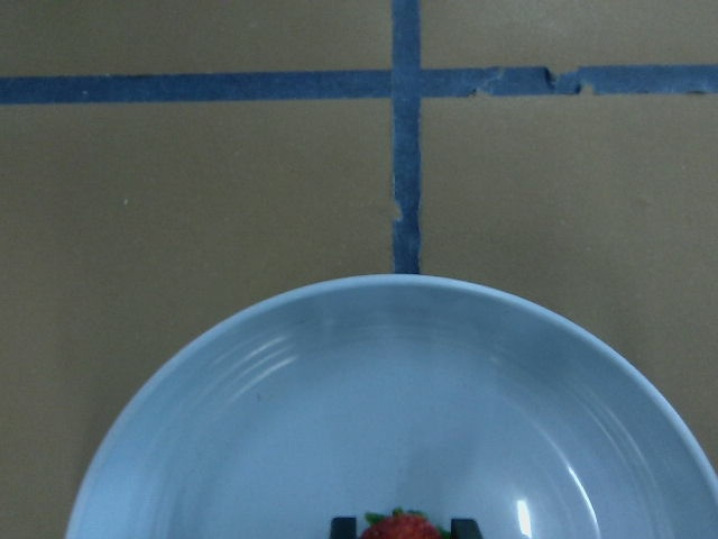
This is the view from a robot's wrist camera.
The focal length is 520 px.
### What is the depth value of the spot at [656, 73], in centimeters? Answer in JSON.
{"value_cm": 17.2}

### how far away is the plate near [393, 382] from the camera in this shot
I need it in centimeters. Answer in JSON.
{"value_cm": 16.9}

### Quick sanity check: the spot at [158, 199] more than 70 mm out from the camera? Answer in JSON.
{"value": true}

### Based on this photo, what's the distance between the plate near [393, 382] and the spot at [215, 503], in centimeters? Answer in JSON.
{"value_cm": 7.0}

